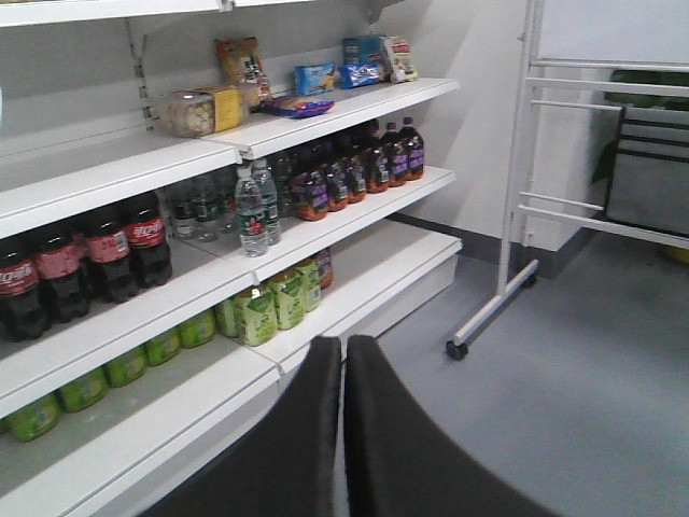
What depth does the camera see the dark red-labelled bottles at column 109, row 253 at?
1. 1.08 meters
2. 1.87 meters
1.
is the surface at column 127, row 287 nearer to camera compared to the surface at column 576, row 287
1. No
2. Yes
2.
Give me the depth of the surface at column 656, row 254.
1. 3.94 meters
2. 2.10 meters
2.
